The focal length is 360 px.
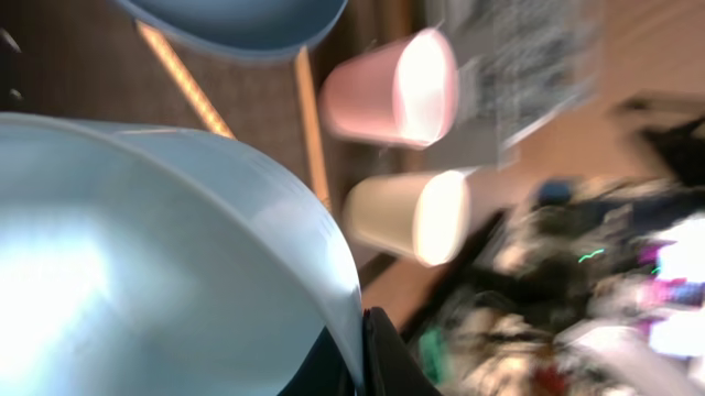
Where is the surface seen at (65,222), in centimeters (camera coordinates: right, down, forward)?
(-8.6, 0.7, 10.5)

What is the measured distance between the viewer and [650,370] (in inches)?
15.10

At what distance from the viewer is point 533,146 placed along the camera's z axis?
2.551 feet

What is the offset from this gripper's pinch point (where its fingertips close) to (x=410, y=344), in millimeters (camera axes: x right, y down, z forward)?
(67, 141, 332)

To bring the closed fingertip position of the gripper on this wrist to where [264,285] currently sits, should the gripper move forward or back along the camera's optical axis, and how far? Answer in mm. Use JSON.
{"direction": "forward", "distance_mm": 29}

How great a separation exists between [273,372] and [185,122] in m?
0.152

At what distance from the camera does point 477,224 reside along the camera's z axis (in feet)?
1.860

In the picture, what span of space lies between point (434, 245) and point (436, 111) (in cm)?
10.5

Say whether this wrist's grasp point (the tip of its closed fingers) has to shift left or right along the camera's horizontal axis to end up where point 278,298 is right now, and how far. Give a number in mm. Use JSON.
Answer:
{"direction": "left", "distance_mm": 26}

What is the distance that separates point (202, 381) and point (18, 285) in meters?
0.064

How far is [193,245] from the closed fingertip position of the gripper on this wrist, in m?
0.062

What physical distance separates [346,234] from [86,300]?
0.746 feet

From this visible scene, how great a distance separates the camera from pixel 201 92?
0.706ft

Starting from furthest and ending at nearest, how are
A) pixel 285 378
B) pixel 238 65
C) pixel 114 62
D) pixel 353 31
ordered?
pixel 353 31 > pixel 238 65 > pixel 114 62 > pixel 285 378

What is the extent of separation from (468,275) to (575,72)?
50.2 centimetres

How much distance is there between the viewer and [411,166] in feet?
1.328

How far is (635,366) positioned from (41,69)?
0.560 metres

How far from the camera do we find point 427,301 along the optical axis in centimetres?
45.9

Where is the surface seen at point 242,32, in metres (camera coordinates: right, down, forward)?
(-0.068, -0.101, 0.216)

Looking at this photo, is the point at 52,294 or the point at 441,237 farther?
the point at 441,237

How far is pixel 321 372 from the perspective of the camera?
0.198 ft

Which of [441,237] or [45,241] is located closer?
[45,241]

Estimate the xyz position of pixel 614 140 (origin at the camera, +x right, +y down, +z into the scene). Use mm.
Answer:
(582, -131, 796)

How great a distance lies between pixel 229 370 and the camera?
129 millimetres

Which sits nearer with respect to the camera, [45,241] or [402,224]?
[45,241]

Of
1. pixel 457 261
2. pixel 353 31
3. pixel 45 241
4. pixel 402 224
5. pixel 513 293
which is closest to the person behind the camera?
pixel 45 241

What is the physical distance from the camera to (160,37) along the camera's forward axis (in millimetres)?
195
